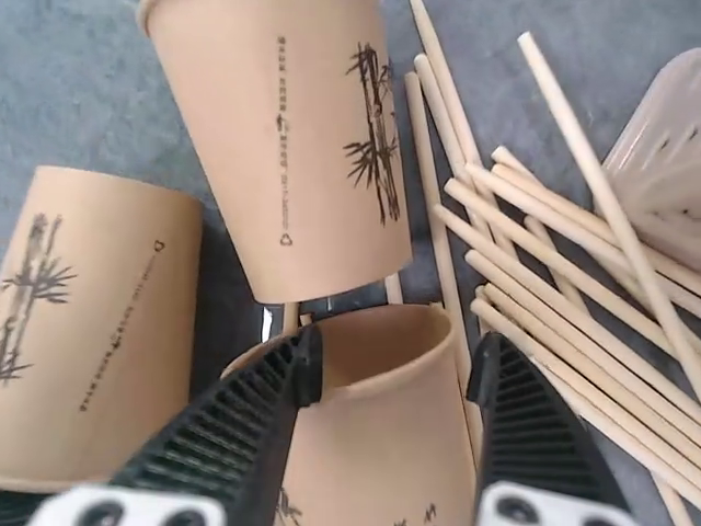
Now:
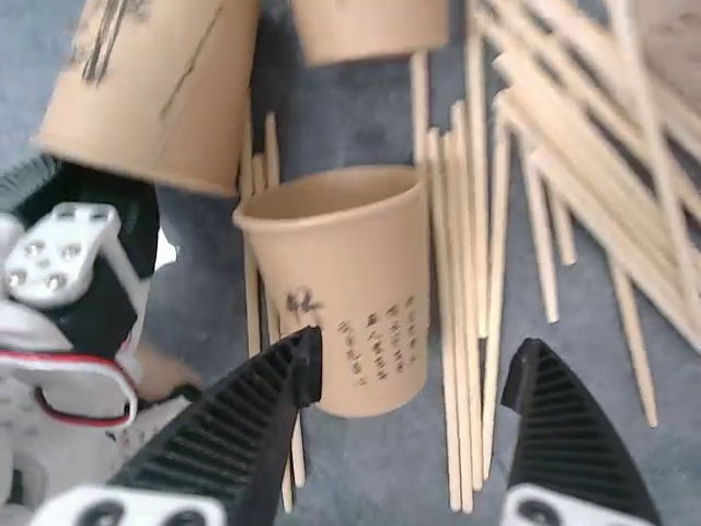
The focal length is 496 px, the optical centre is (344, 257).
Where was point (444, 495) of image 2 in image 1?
out of view
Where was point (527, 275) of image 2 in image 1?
hidden
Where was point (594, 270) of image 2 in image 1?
[636, 486]
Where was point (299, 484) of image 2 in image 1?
out of view
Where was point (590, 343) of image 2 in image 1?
out of view
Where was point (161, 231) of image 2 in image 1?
hidden
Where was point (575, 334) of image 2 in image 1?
out of view
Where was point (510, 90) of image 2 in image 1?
[492, 284]
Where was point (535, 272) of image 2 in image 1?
hidden
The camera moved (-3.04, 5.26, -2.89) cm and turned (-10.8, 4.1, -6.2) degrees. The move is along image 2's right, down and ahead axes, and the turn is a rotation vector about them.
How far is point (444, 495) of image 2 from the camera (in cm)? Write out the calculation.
Match in image 1: out of view, so can't triangulate
Estimated depth ≈ 26.7 cm
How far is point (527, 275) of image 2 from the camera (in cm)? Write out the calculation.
Match in image 1: hidden, so can't triangulate
Estimated depth ≈ 23.7 cm
